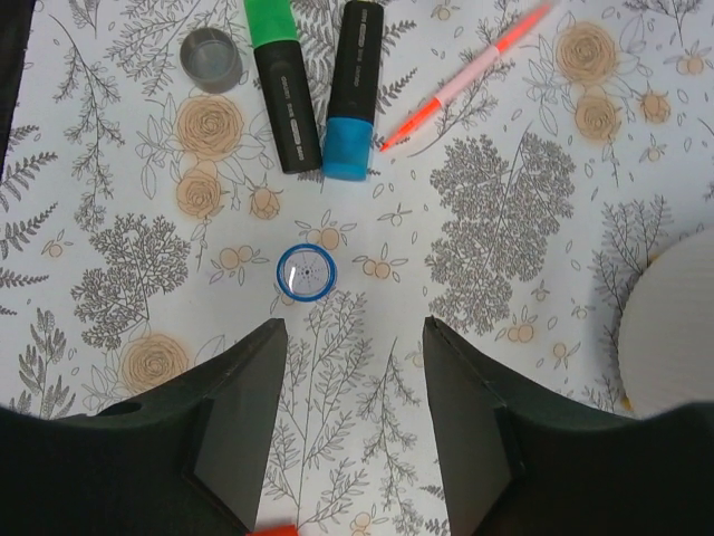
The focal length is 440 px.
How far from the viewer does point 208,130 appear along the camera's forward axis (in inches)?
10.31

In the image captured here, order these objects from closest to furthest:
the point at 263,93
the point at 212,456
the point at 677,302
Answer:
the point at 212,456
the point at 677,302
the point at 263,93

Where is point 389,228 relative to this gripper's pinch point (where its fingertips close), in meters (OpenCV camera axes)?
(0.021, -0.046, 0.117)

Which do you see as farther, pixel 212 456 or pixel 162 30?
pixel 162 30

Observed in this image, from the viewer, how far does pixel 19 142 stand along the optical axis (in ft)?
0.842

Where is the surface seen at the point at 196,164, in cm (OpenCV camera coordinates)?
(-9.6, -6.5, 26.1)

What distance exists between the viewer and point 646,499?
0.130 feet

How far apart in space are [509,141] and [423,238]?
0.266ft

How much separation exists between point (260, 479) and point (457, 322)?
0.583 feet

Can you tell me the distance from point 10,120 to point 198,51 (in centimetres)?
11.8

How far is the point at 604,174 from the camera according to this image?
0.894 feet

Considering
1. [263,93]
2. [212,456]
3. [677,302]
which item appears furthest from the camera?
[263,93]

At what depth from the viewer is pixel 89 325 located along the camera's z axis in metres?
0.257

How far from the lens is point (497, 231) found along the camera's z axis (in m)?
0.269

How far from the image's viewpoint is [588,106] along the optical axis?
27.3cm

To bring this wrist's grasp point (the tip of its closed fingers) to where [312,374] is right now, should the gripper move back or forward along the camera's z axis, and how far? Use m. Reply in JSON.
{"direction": "forward", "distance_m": 0.113}

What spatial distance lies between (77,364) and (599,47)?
1.228 feet

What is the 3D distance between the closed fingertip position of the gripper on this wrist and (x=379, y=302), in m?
0.117

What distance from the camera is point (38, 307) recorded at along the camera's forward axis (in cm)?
25.5

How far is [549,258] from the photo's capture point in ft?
0.886

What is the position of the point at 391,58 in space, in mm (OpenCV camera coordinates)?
(21, -131, 268)

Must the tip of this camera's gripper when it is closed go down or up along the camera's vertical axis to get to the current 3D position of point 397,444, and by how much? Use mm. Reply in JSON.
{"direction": "down", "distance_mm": 85}

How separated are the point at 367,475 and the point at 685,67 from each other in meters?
0.324

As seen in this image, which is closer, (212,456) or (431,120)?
(212,456)

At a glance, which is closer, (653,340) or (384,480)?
(653,340)

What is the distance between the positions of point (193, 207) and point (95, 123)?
0.077 meters

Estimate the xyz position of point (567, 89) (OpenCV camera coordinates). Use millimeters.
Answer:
(132, -115, 273)
